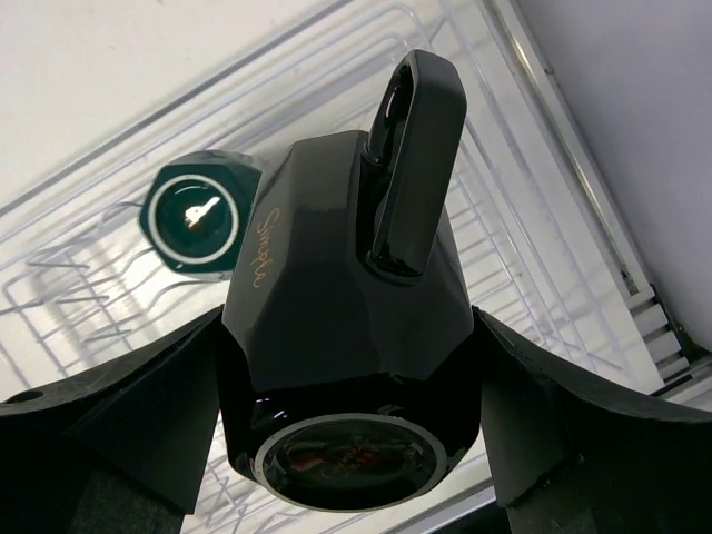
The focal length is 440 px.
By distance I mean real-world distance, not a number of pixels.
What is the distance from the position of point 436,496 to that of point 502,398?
0.349m

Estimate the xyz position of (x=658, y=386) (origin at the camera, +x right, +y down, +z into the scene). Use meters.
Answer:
(0.264, 0.110, 0.390)

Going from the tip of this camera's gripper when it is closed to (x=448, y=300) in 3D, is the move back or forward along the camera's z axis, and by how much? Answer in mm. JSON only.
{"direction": "back", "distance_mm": 32}

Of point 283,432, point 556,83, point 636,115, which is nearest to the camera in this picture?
point 283,432

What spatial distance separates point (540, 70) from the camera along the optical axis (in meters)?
0.347

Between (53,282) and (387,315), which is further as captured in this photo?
(53,282)

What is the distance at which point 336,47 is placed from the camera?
344 mm

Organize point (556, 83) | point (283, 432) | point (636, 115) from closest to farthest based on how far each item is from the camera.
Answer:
point (283, 432) < point (636, 115) < point (556, 83)

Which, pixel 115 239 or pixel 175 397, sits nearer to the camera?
pixel 175 397

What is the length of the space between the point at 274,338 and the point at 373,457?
0.136 feet

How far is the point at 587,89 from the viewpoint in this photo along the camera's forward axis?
0.327 m

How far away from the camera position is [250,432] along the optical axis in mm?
102

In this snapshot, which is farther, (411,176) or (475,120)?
(475,120)

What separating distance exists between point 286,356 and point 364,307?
22mm

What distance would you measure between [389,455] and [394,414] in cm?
1.9

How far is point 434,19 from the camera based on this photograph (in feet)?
1.119

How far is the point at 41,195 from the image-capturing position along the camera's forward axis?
1.182 feet

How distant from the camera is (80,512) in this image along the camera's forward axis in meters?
0.074

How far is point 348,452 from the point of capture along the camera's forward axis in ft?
0.366

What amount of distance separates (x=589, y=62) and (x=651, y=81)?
5.3 centimetres

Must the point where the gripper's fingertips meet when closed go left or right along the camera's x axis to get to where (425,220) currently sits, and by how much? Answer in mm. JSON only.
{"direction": "right", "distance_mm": 21}

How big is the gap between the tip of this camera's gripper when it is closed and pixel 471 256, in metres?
0.243

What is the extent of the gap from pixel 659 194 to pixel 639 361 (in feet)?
0.505

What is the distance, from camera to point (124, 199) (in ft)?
1.187

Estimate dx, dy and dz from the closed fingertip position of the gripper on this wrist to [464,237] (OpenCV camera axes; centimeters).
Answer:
(8.9, -4.1, 21.9)

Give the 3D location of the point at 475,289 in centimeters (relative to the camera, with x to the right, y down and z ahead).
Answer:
(9.5, 2.1, 37.6)

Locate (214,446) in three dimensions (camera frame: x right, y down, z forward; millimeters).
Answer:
(-137, 166, 397)
